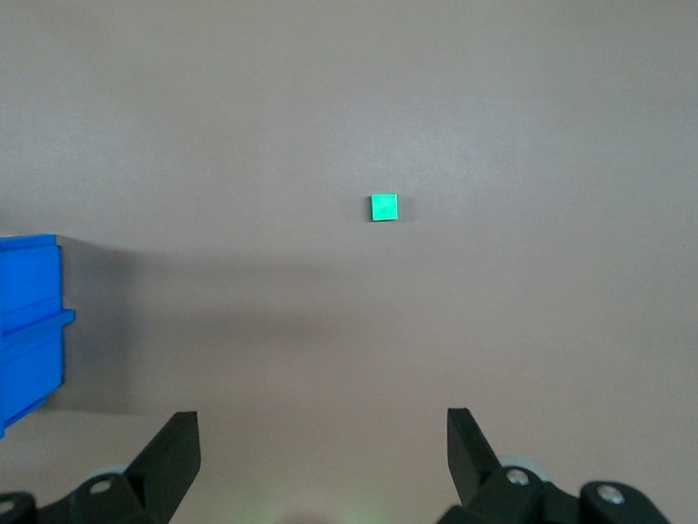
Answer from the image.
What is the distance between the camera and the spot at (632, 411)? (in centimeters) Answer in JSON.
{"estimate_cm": 67}

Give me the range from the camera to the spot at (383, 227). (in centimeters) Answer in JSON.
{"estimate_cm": 63}

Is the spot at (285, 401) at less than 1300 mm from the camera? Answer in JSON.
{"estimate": true}

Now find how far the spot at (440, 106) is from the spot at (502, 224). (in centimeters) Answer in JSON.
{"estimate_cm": 20}

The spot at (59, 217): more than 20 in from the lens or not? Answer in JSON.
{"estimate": true}

